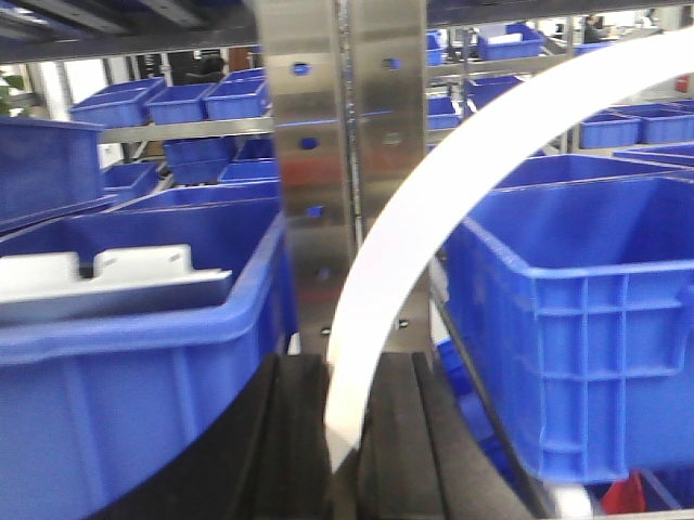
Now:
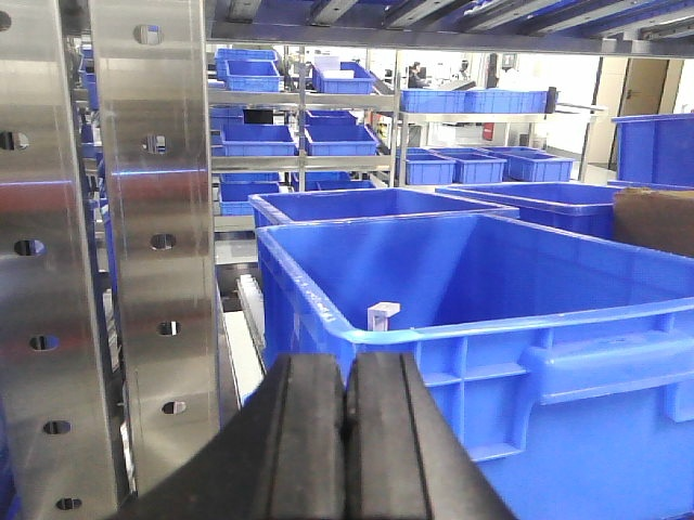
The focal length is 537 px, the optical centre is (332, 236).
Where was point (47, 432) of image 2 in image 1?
[322, 333]
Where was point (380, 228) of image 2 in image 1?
[553, 193]
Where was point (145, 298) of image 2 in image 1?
hidden
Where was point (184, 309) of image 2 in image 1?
hidden
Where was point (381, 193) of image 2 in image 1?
[553, 160]
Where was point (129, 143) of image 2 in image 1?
[373, 139]
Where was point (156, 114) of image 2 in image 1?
[391, 117]
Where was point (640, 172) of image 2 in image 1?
out of view
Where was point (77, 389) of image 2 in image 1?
hidden
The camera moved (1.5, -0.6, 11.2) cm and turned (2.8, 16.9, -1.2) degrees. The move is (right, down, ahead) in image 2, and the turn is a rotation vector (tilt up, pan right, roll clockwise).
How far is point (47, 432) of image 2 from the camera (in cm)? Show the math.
In image 1: (322, 333)
Lens distortion: small
With the camera's turn undone = (322, 333) rotated by (-2.8, -16.9, 1.2) degrees = (154, 364)
Shift in x = 154 - 47 = 107 px
Pixels from centre = 154 - 332 = -178 px
Depth = (focal length · move right - pixels from centre · move ahead) / shift = (537 · 1.5 - (-178) · 11.2) / 107 = (805.5 - (-1993.6)) / 107 = 2799.1 / 107 = 26.2 cm
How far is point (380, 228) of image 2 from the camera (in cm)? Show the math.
In image 1: (553, 193)
Lens distortion: small
With the camera's turn undone = (553, 193) rotated by (-2.8, -16.9, 1.2) degrees = (384, 224)
Shift in x = 384 - 380 = 4 px, too small to triangulate
Depth ≈ 69.6 cm
